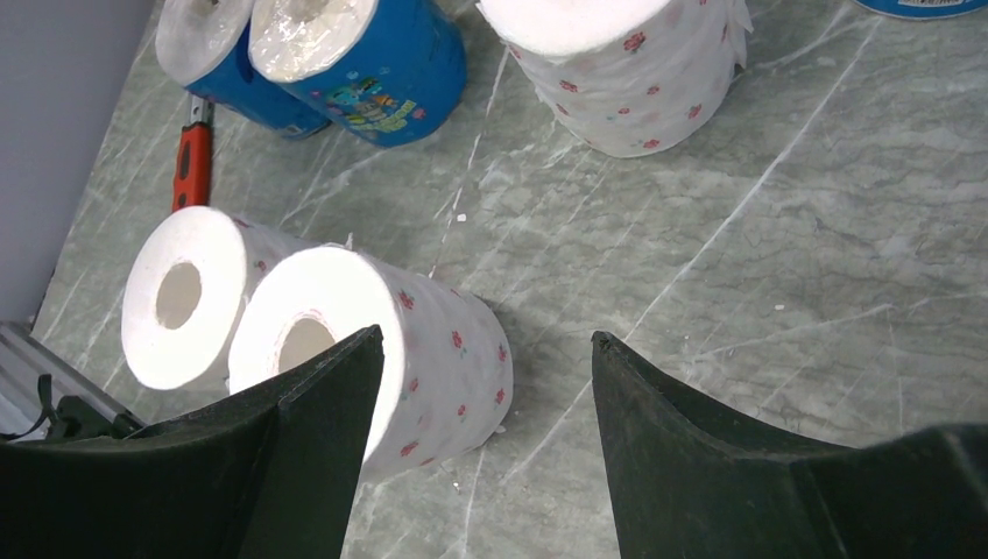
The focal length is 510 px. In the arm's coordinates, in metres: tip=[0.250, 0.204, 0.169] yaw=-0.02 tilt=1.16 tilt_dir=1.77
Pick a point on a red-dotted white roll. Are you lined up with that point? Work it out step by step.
Red-dotted white roll: at (331, 291)
Going straight down, the gripper lands at: (618, 369)
Offset right in the picture: about -0.104 m
Offset up in the picture: about 0.033 m
Picture right, in the arm's axes = (cos(yaw), sin(yaw)) = (cos(-0.02), sin(-0.02)) = (1.000, -0.020)
Picture up, in the arm's axes = (-sin(yaw), cos(yaw)) = (0.020, 1.000)
Move = offset right * picture right + offset up * picture up = -0.104 * (1.000, -0.020) + 0.033 * (0.020, 1.000) = (-0.103, 0.035) m
Target = tip + move = (0.250, 0.204) + (-0.103, 0.035) = (0.147, 0.239) m
Length of the move = sqrt((-0.103)^2 + 0.035^2) = 0.109 m
Lined up (within 0.02 m)? 0.109 >= 0.02, so no
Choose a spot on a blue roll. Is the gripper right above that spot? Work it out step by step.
Blue roll: at (365, 57)
Going straight down, the gripper lands at: (618, 369)
Offset right in the picture: about -0.116 m
Offset up in the picture: about 0.179 m
Picture right, in the arm's axes = (cos(yaw), sin(yaw)) = (cos(-0.02), sin(-0.02)) = (1.000, -0.020)
Picture up, in the arm's axes = (-sin(yaw), cos(yaw)) = (0.020, 1.000)
Move = offset right * picture right + offset up * picture up = -0.116 * (1.000, -0.020) + 0.179 * (0.020, 1.000) = (-0.112, 0.181) m
Target = tip + move = (0.250, 0.204) + (-0.112, 0.181) = (0.138, 0.385) m
Length of the move = sqrt((-0.112)^2 + 0.181^2) = 0.213 m
Lined up (within 0.02 m)? 0.213 >= 0.02, so no
